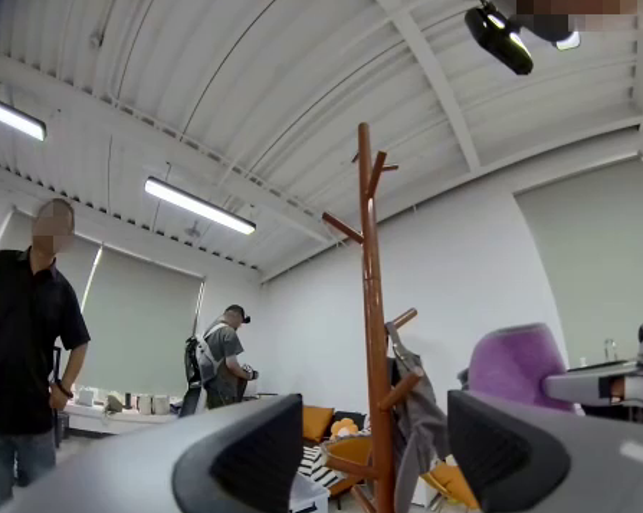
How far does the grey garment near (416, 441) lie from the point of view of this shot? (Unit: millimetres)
204 millimetres
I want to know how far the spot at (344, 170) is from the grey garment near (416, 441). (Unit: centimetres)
217.4 centimetres
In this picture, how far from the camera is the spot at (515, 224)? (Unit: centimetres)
135.3 centimetres
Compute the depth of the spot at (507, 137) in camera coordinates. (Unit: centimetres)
138.6 centimetres
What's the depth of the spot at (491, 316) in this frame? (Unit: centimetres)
126.0 centimetres
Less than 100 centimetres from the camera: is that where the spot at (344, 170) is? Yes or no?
no
